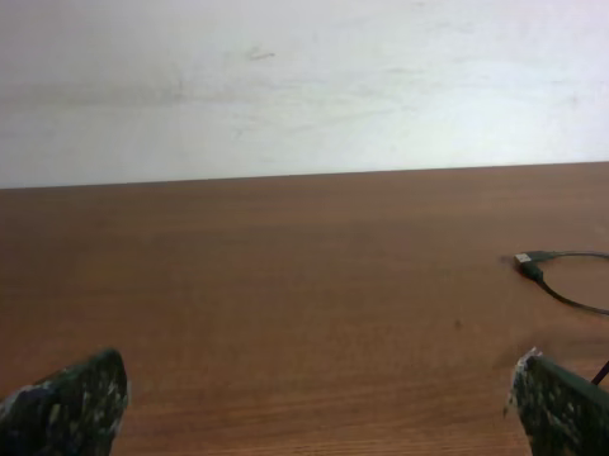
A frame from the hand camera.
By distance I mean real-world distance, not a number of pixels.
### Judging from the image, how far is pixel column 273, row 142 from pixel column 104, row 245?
approximately 26.5 cm

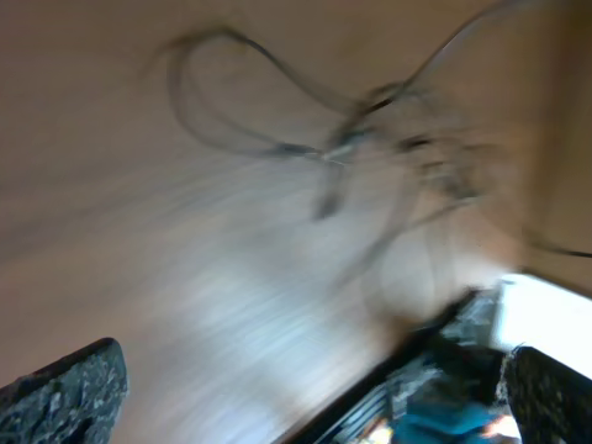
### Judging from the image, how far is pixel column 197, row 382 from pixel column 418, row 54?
approximately 38.6 cm

